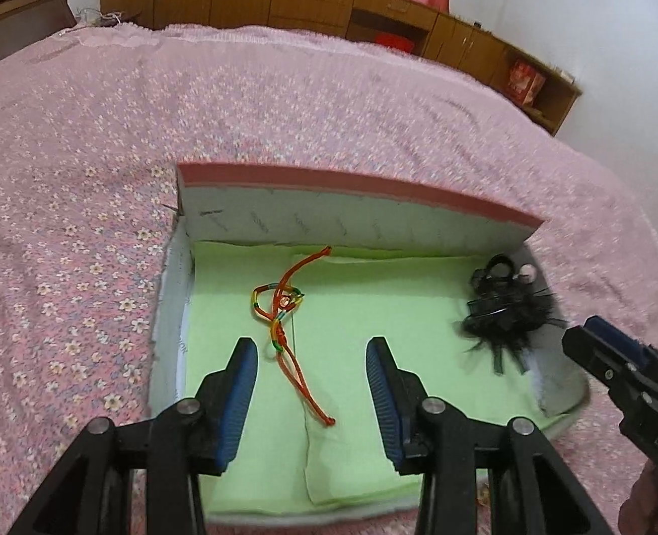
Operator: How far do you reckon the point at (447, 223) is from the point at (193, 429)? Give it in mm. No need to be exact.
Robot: 187 mm
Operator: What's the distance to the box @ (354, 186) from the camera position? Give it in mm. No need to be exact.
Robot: 165 mm
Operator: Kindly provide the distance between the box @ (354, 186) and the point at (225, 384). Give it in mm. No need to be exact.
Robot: 120 mm
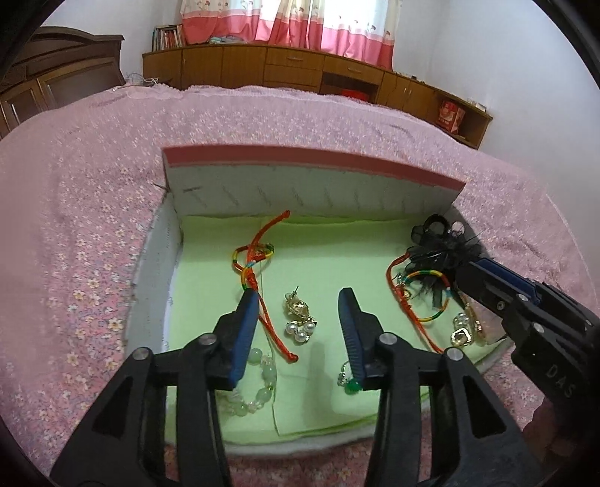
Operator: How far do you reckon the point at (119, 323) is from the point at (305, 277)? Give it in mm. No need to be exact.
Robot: 129 mm
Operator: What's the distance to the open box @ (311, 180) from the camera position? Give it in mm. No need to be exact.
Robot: 177 mm
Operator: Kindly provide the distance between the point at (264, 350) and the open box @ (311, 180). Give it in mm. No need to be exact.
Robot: 126 mm
